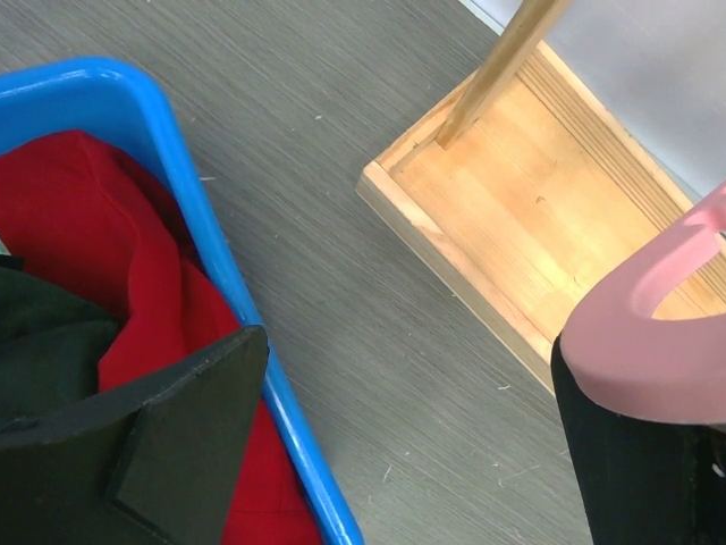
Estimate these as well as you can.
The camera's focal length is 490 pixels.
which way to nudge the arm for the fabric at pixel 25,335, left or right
left
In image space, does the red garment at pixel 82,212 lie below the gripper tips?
no
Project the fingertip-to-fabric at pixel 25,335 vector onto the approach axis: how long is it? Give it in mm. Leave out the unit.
68
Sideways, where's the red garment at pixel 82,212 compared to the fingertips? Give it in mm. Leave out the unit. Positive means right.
-210
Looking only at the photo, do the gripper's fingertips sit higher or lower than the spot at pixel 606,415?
higher
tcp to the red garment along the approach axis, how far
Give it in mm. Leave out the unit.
151
